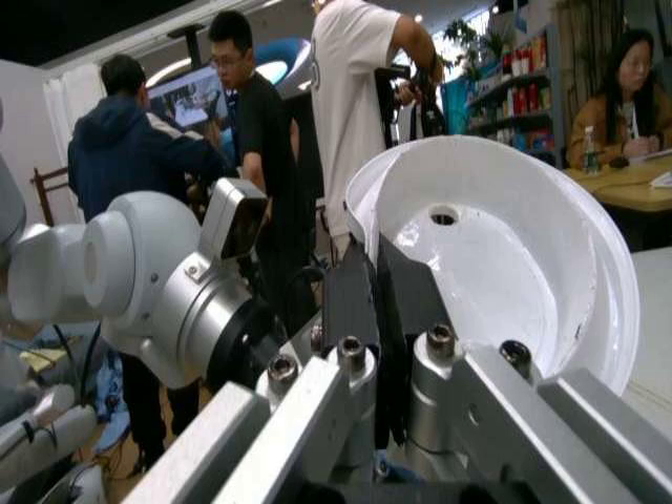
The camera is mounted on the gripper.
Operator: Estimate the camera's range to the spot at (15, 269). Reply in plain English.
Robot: Roughly 328 mm from the viewpoint.
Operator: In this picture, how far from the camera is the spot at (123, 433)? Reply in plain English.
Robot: 1867 mm or so.
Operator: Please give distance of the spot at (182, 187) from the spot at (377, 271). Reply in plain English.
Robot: Looks like 1505 mm.
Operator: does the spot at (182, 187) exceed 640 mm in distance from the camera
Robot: yes
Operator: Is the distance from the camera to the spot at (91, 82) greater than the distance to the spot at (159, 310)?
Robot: yes
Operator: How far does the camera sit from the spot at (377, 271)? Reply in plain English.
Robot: I'd say 125 mm.
